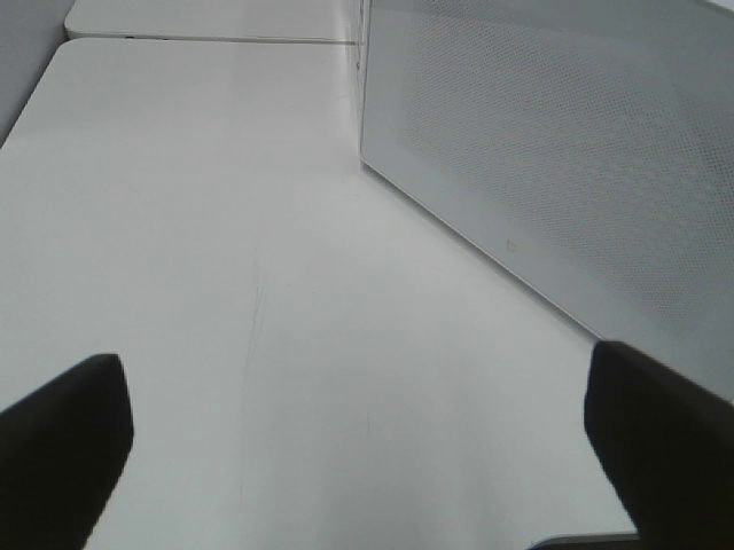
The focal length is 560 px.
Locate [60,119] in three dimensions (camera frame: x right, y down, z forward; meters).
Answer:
(-0.321, -0.137, 0.602)

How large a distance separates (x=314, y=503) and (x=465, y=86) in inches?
11.79

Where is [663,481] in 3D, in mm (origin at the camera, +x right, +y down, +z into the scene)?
(51, 39, 97)

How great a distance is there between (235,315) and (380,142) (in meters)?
0.206

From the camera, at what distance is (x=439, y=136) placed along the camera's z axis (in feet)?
1.498

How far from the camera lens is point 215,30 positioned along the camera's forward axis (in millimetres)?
738

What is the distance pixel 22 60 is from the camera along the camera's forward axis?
2.073 feet

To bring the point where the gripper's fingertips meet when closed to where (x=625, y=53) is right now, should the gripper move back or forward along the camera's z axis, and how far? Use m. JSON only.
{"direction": "forward", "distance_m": 0.190}

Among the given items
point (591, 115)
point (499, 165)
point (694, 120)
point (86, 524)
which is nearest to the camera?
point (86, 524)

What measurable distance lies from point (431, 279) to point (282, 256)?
12.9 cm

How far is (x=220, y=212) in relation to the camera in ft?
1.702

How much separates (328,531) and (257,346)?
141 millimetres

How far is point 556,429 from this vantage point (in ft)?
1.288

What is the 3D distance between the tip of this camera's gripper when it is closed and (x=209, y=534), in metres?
0.275

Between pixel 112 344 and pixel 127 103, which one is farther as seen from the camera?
pixel 127 103

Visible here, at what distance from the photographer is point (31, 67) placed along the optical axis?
0.651 metres

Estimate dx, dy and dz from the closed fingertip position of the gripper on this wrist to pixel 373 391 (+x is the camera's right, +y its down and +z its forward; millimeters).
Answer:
(6, 70, 285)

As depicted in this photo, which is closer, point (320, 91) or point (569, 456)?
point (569, 456)

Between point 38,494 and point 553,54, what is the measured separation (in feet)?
1.122

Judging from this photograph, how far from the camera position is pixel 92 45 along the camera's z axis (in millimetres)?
703

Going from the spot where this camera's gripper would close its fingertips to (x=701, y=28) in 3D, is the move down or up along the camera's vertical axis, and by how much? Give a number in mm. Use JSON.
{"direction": "up", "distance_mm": 139}

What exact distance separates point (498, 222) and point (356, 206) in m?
0.140

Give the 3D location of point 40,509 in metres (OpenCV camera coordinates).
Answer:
(-0.051, 0.041, 0.090)

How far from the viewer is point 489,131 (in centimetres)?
41.3

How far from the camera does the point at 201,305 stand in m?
0.450

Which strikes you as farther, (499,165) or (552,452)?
(499,165)

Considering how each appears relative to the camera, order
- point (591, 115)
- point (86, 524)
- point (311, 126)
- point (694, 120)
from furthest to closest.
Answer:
point (311, 126) → point (591, 115) → point (694, 120) → point (86, 524)
